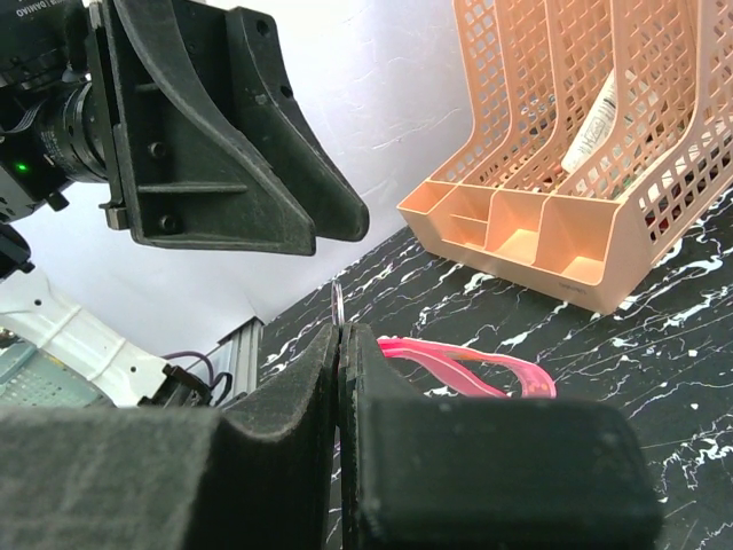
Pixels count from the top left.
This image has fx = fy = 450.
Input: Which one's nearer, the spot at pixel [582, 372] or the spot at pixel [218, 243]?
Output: spot at pixel [218, 243]
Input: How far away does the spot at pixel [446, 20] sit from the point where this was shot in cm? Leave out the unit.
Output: 69.9
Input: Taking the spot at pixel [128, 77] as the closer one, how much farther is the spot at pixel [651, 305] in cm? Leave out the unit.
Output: 23.9
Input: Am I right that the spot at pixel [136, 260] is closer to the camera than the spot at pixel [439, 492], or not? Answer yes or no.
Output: no
